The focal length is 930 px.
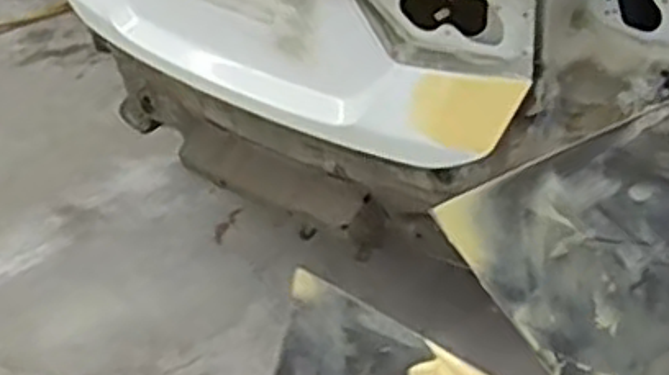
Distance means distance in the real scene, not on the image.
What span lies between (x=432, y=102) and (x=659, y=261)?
43.04 inches

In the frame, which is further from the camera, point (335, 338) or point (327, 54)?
point (327, 54)

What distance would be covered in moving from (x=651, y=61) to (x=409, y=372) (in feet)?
3.793

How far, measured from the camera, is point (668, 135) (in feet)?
1.074

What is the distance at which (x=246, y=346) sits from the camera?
2.218 m

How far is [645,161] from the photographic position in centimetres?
33.2

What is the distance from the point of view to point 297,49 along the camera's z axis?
1591 millimetres

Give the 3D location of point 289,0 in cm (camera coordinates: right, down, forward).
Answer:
(-6.8, -29.9, 155.9)

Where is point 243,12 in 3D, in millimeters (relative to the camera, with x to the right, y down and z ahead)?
(-147, -292, 1638)

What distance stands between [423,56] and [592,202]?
1160 millimetres

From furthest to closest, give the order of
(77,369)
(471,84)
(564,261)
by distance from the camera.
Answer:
(77,369) > (471,84) > (564,261)

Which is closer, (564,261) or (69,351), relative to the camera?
(564,261)

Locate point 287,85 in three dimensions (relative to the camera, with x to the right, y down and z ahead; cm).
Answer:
(-7.4, -16.8, 161.2)

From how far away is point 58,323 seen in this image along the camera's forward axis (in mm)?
2436

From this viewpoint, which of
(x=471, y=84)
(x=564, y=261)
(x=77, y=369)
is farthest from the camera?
(x=77, y=369)

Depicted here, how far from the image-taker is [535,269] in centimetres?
35.0

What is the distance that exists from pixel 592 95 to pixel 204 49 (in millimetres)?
717

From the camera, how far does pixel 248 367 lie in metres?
2.198

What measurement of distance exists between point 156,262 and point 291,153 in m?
0.835

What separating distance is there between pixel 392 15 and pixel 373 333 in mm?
1160

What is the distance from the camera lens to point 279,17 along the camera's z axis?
1587mm

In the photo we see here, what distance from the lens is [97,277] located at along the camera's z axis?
2.526 metres

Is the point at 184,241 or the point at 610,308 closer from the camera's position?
the point at 610,308
